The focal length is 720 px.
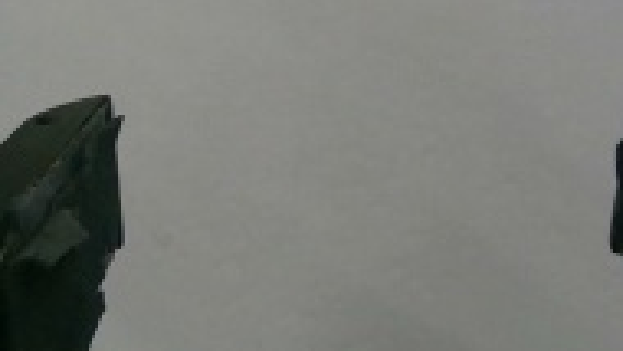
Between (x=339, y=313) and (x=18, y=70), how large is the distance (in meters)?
0.112

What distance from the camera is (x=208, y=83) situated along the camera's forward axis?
0.617 ft

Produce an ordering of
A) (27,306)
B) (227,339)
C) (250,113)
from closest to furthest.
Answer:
(27,306) < (227,339) < (250,113)

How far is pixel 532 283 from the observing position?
158mm

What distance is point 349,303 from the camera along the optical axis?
0.158 meters

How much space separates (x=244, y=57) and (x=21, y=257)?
0.422 feet

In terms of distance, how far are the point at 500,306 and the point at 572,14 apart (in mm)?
86

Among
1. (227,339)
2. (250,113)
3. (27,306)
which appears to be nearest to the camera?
(27,306)

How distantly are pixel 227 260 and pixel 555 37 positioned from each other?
0.104 metres

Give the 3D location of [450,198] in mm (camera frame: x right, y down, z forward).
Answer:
(33, 5, 169)

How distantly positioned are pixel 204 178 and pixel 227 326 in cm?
3.7

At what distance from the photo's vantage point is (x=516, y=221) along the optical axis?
16.5cm

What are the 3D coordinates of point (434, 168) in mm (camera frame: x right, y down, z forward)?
(29, -2, 173)

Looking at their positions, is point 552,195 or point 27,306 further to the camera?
point 552,195

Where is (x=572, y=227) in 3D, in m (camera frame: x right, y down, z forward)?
(0.059, 0.012, 0.164)

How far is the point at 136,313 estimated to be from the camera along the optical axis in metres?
0.160

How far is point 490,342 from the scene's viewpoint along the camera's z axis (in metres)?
0.153

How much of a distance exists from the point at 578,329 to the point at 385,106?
68mm

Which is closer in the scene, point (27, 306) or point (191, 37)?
point (27, 306)

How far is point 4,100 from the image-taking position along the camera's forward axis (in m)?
0.190

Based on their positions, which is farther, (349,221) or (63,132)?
(349,221)

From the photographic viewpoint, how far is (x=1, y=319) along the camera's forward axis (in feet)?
0.225

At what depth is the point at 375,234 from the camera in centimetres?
16.6
